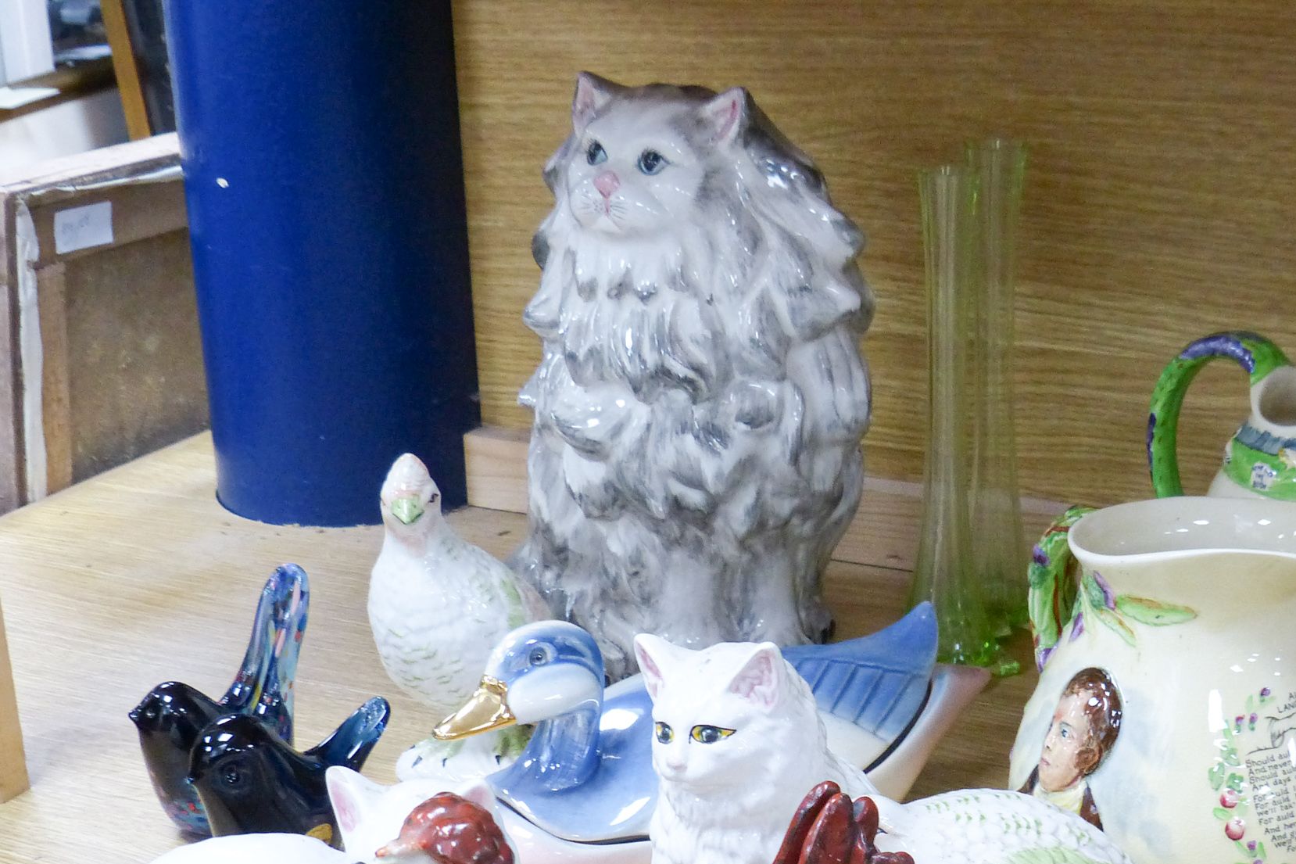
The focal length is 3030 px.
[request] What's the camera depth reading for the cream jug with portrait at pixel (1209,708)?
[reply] 1.23 m
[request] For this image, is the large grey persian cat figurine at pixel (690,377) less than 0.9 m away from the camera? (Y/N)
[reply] N
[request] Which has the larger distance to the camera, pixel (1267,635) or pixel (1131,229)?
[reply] pixel (1131,229)
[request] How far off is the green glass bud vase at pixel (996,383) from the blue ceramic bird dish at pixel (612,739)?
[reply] 0.30 m
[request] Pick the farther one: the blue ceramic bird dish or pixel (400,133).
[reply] pixel (400,133)
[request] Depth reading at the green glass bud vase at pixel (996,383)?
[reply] 1.49 m
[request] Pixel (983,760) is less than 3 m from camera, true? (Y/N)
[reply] Y
